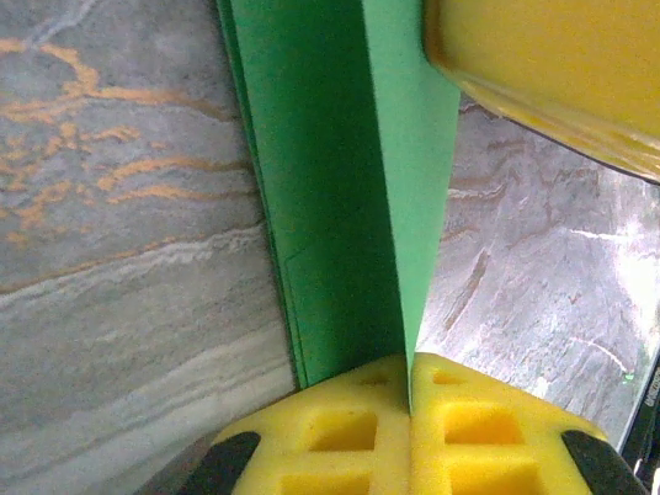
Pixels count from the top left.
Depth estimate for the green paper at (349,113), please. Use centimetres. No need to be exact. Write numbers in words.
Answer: seven centimetres
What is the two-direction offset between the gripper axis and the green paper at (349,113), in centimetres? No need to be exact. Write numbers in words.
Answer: one centimetre to the left; five centimetres up
